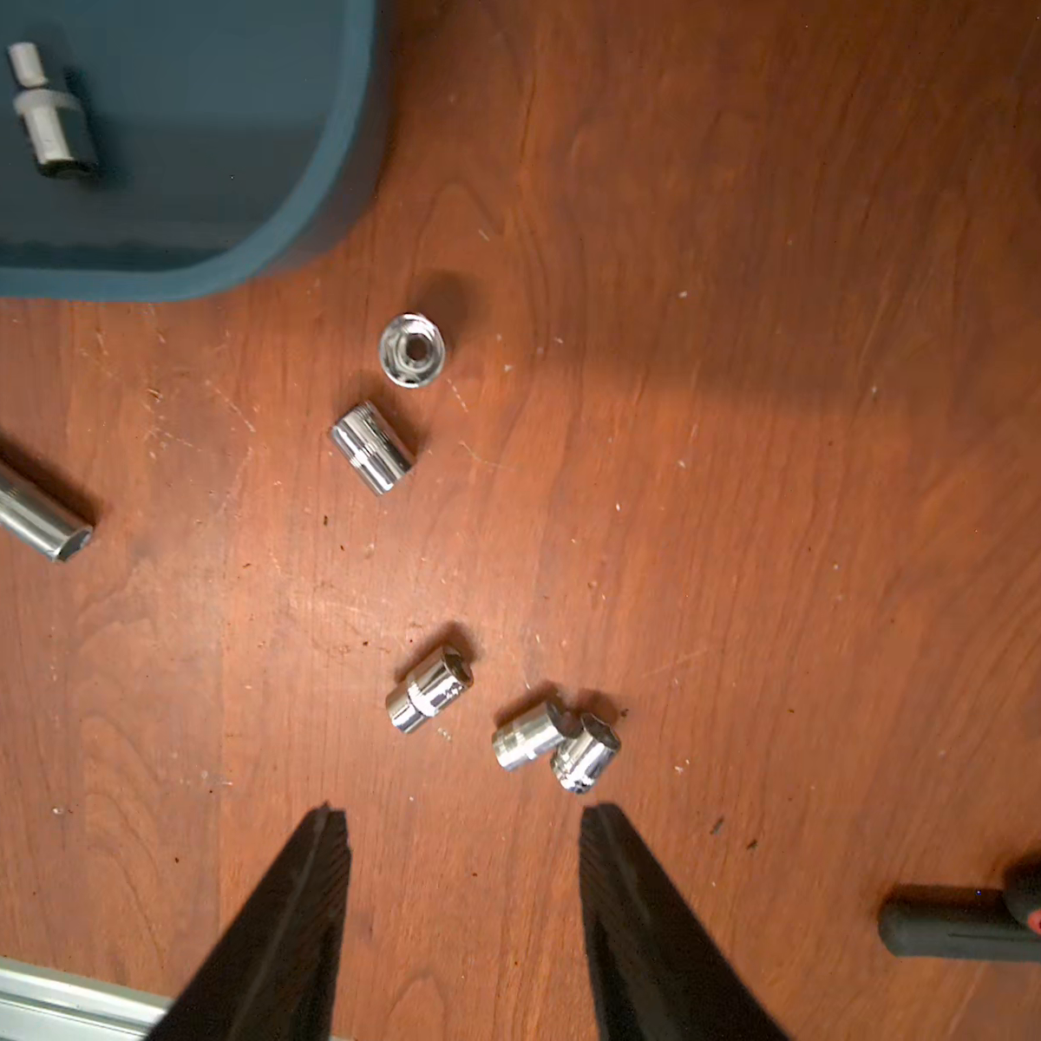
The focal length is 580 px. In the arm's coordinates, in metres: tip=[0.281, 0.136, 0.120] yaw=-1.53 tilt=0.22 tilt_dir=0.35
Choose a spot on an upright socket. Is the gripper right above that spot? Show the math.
Upright socket: at (411, 350)
Spot straight below the gripper: (500, 586)
Gap right in the picture ≈ -0.028 m
Gap up in the picture ≈ 0.074 m
Picture right, in the arm's axes = (cos(yaw), sin(yaw)) = (cos(-1.53), sin(-1.53)) = (0.041, -0.999)
Picture up, in the arm's axes = (-sin(yaw), cos(yaw)) = (0.999, 0.041)
Move = gap right × picture right + gap up × picture up = -0.028 × (0.041, -0.999) + 0.074 × (0.999, 0.041) = (0.073, 0.031) m
Target = tip + move = (0.281, 0.136) + (0.073, 0.031) = (0.354, 0.167) m
Length of the move = √(0.073² + 0.031²) = 0.079 m
Lined up (within 0.02 m)? 0.079 ≥ 0.02, so no
